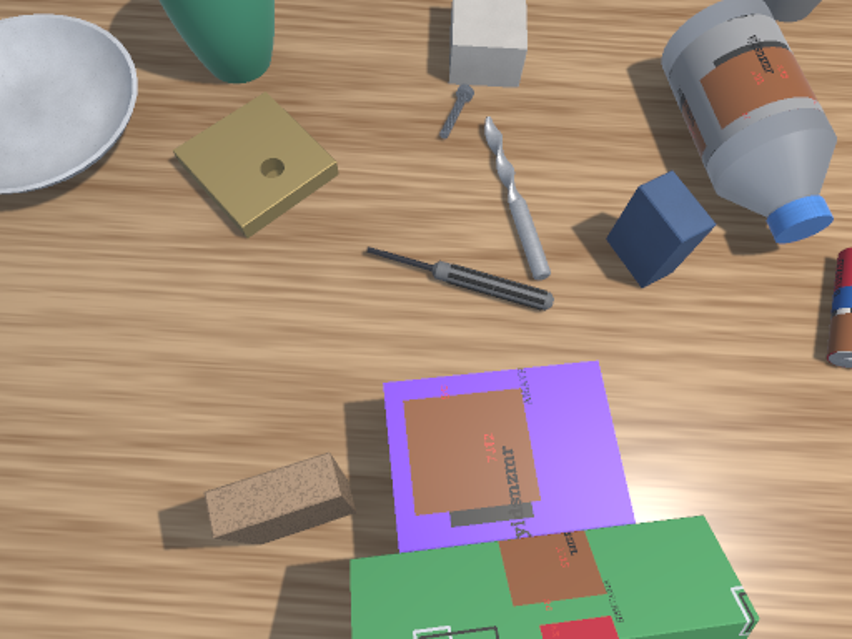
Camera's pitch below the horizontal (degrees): 68
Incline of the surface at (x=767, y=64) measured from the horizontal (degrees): 6
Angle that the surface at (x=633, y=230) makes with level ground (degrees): 90
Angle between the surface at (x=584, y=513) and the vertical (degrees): 90
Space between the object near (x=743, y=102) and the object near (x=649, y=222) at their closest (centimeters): 4.3
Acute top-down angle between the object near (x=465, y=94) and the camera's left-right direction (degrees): 67
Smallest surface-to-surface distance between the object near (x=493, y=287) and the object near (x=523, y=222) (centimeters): 0.7
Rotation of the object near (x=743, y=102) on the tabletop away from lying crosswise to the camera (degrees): 79
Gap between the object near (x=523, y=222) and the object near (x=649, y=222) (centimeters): 4.2
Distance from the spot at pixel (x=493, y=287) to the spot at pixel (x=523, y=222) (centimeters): 4.8
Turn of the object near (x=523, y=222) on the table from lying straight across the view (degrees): 76
